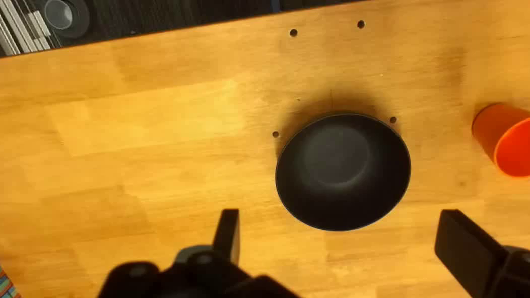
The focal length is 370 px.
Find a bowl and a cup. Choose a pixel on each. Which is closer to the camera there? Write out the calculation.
Bowl: pixel (343, 172), depth ≈ 54.1 cm
Cup: pixel (517, 141), depth ≈ 48.6 cm
Depths: 48.6 < 54.1
Closer to the camera: cup
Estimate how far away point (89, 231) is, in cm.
61.1
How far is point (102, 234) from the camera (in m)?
0.614
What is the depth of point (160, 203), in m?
0.580
